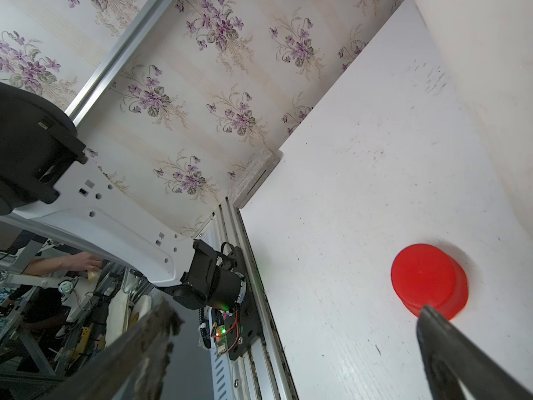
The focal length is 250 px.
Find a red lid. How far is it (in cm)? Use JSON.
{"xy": [429, 278], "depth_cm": 25.2}
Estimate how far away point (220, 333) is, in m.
0.435
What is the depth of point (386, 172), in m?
0.396
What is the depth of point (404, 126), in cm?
42.1
